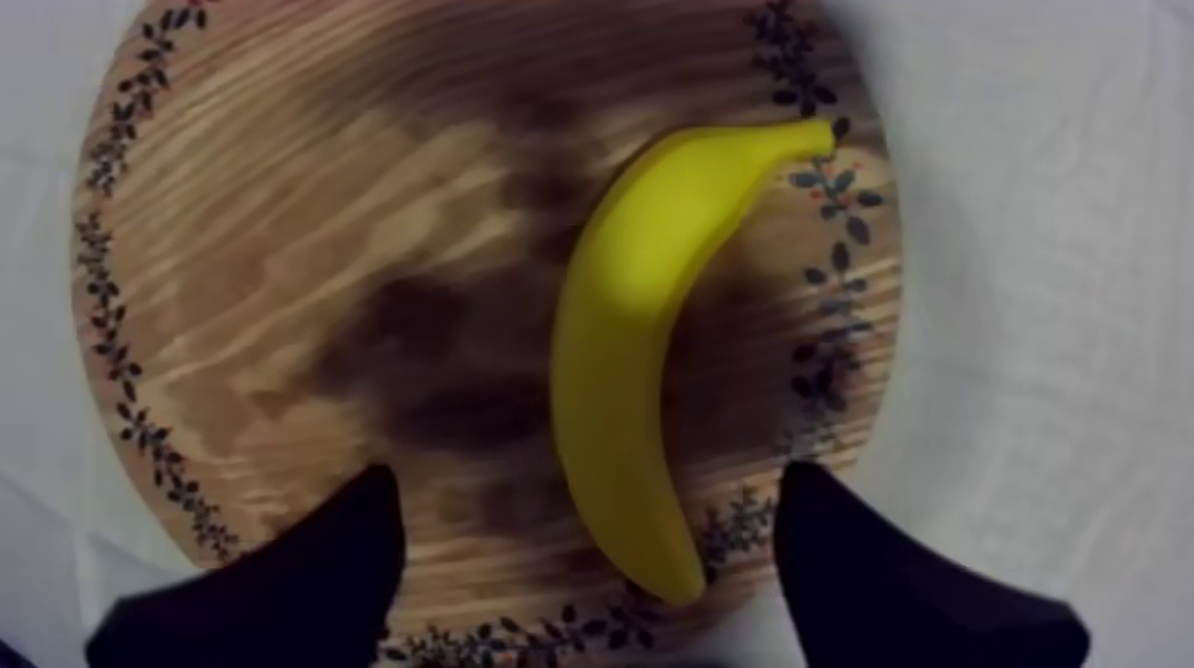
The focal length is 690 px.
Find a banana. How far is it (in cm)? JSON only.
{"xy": [677, 199], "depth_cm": 17.5}
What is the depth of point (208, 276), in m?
0.216
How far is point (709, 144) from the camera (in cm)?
17.8
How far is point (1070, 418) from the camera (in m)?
0.211
